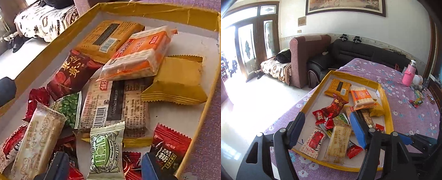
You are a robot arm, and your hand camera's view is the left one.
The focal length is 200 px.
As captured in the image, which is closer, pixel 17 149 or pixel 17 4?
pixel 17 149

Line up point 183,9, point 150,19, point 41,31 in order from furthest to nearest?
1. point 41,31
2. point 150,19
3. point 183,9

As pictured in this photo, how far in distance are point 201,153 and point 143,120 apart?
6.2 centimetres

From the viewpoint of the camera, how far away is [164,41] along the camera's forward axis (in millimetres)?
233

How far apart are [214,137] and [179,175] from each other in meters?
0.075

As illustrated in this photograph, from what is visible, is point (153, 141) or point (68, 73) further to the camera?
point (68, 73)

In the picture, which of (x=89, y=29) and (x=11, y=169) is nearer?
(x=11, y=169)

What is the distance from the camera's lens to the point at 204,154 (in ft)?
0.529

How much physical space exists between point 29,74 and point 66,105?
9.8 cm

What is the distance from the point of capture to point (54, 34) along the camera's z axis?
188.0cm

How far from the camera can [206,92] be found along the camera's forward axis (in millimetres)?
205

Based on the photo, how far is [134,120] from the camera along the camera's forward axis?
0.599 ft

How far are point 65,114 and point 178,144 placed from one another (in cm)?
11.4

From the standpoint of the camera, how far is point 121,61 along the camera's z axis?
205mm

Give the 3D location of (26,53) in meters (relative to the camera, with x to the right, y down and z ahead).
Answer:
(-1.050, -0.472, 2.353)

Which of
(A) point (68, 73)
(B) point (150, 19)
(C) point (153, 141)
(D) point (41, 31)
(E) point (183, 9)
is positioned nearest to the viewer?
(C) point (153, 141)

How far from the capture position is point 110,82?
0.746ft

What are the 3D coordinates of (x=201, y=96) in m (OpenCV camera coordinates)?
(0.087, 0.005, 0.180)

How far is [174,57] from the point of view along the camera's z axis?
0.222 m

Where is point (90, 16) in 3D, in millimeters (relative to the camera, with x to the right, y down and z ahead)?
(-35, -131, 339)

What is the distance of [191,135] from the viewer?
0.576 ft

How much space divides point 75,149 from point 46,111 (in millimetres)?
49

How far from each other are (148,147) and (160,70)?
77mm
